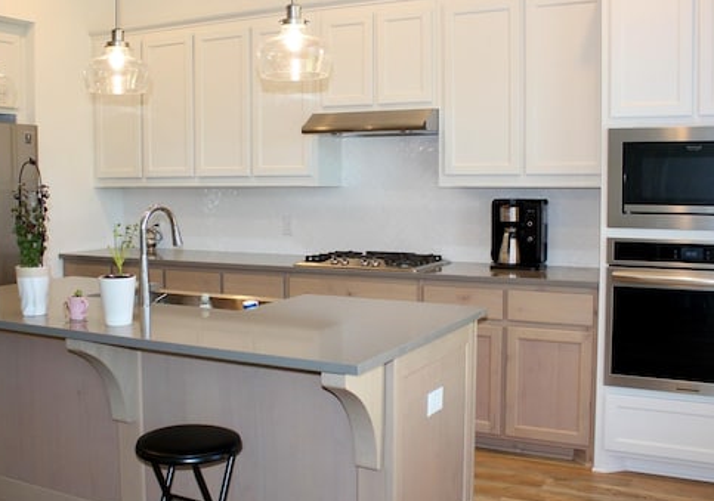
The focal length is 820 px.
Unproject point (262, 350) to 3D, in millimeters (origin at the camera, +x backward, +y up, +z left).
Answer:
(-2360, -288, 272)

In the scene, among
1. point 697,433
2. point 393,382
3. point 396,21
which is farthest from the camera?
point 396,21

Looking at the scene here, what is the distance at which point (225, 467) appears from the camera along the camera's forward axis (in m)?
2.68

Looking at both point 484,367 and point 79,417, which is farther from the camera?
point 484,367

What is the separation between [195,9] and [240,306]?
2213mm

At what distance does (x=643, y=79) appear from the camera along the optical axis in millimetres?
3808

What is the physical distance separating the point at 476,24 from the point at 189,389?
255cm

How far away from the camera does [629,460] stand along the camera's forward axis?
4.01 meters

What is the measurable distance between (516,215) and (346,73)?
1.26 m

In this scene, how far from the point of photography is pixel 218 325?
8.98 feet

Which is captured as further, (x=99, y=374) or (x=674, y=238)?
(x=674, y=238)

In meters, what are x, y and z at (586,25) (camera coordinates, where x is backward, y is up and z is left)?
(-4.15, 1.12, -1.14)

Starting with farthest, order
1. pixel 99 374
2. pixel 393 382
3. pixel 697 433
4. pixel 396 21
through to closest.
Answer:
pixel 396 21, pixel 697 433, pixel 99 374, pixel 393 382

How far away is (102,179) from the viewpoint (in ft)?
18.9

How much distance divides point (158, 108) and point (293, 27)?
2.90 metres

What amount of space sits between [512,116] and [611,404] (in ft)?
5.01

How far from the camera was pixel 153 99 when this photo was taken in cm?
546

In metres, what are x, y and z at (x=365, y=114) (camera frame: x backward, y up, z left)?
(-4.63, 0.77, -0.05)

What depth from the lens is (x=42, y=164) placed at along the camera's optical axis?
5.34 m

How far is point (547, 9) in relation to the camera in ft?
13.8

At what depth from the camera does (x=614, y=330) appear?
390 centimetres

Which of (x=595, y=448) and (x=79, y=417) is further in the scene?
(x=595, y=448)

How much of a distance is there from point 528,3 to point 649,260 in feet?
4.76
